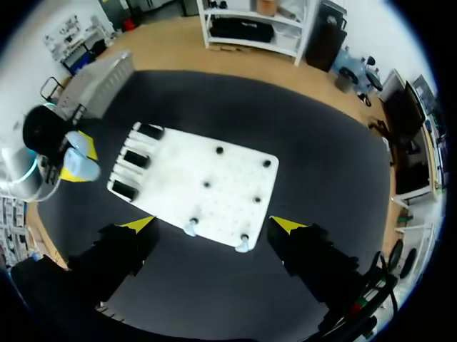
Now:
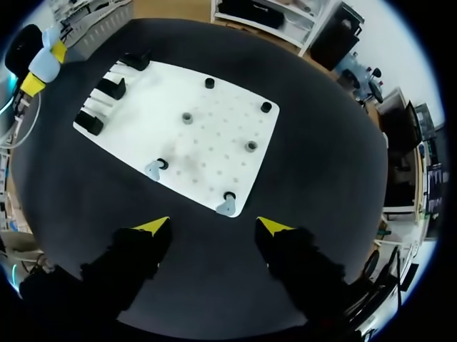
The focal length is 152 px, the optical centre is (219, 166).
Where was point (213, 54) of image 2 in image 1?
[216, 115]
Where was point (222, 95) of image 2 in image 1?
[231, 159]
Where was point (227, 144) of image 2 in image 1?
[239, 201]
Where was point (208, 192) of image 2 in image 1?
[230, 236]
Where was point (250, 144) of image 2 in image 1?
[256, 199]
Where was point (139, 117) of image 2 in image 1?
[169, 185]
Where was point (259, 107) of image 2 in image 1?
[261, 164]
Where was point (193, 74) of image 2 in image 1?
[204, 142]
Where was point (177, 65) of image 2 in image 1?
[189, 132]
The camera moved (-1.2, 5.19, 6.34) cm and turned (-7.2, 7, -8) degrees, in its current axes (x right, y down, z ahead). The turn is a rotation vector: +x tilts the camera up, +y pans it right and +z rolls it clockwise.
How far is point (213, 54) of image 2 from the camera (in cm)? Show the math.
Same point in image 1: (216, 115)
Lens distortion: too large to triangulate
Depth ≈ 20.3 cm
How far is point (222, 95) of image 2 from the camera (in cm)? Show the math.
Same point in image 1: (231, 159)
Lens distortion: too large to triangulate
Depth ≈ 18.5 cm
